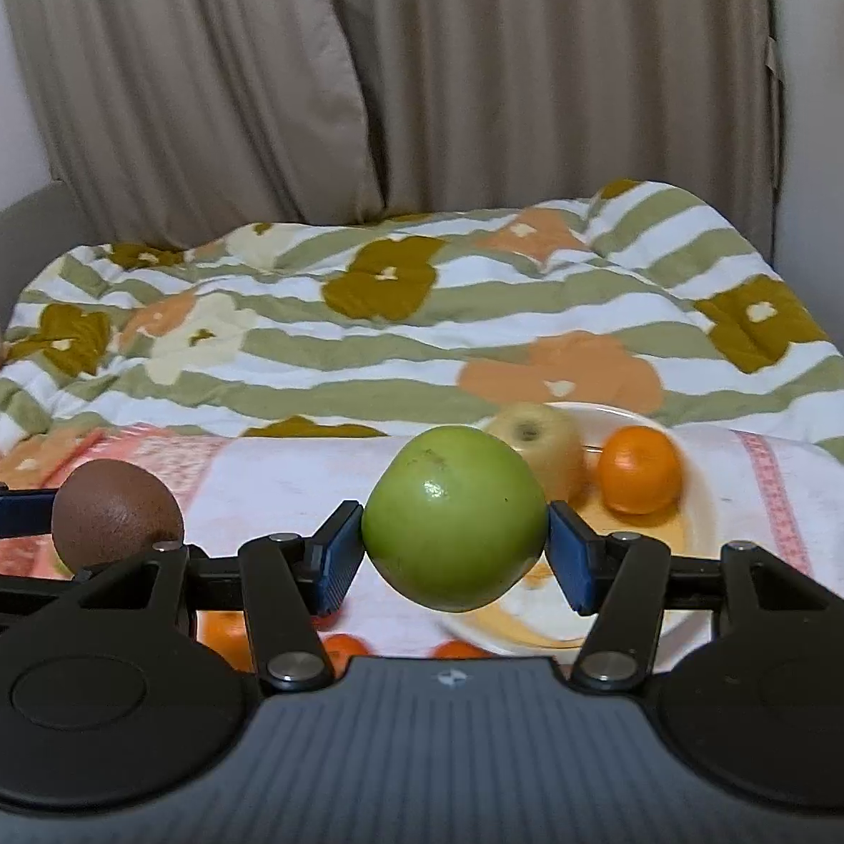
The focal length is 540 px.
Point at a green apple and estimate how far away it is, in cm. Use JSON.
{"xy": [456, 518], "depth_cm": 11.8}
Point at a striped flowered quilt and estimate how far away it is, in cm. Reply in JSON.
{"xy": [630, 299], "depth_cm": 81.5}
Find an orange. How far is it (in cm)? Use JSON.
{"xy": [639, 466], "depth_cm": 31.2}
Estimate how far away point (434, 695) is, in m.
0.053
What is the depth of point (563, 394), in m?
0.714
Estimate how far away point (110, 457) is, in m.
0.465
